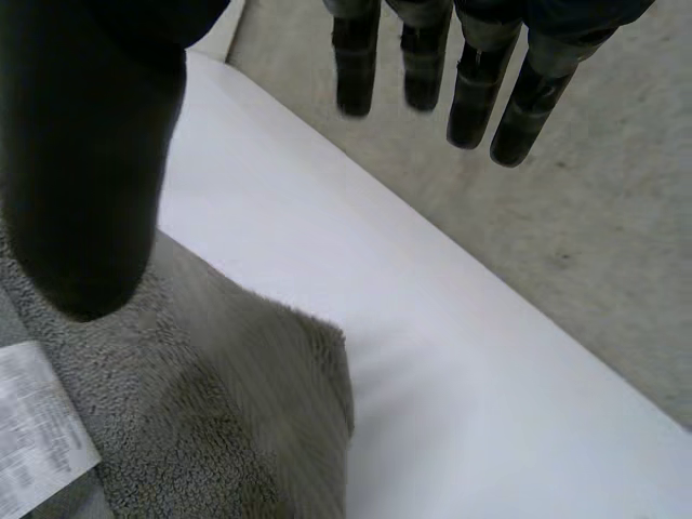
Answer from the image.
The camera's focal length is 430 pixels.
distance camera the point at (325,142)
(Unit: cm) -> 76.0
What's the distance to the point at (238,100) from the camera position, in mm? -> 713
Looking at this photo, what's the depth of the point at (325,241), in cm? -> 46.5
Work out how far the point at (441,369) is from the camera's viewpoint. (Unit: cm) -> 37.9
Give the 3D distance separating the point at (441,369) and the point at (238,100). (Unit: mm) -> 558
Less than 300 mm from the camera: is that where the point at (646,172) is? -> no
